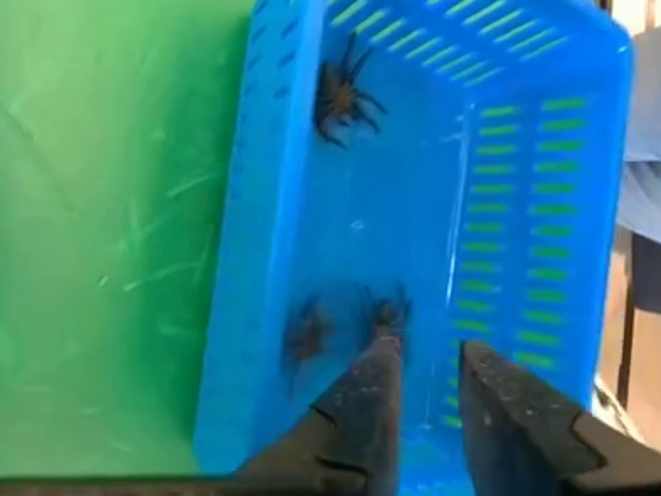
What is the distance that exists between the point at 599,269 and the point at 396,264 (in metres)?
0.063

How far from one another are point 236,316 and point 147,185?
0.043 meters

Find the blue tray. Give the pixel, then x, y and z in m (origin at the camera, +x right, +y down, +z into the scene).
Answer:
[513,160], at (0.061, -0.029, 0.176)

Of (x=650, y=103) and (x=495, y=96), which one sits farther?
(x=650, y=103)

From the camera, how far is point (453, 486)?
150 millimetres

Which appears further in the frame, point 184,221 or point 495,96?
point 495,96

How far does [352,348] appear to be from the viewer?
173 millimetres

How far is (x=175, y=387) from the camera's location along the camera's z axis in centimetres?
14.6

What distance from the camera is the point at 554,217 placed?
0.160m

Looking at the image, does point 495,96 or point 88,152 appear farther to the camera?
point 495,96

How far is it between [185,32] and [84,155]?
1.59 inches

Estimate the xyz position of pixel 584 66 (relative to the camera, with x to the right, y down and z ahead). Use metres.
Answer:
(0.076, -0.054, 0.157)

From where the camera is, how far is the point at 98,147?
0.133 meters

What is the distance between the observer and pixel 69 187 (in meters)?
0.130

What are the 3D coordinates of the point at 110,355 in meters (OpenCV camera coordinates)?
(-0.053, 0.026, 0.137)

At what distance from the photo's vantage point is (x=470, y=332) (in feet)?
0.589

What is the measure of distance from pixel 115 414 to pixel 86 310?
0.089 feet

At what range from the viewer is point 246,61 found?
0.145 m
